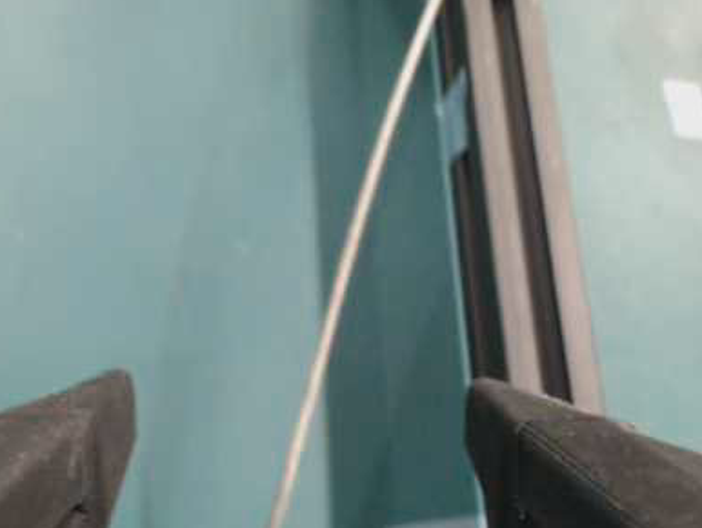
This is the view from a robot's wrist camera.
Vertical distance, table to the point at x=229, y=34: 0 mm.
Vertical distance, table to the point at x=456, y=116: 26 mm.
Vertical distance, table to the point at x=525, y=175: 36 mm.
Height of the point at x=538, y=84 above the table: 36 mm.
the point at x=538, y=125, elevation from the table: 36 mm.
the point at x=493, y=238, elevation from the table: 37 mm.
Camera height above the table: 224 mm.
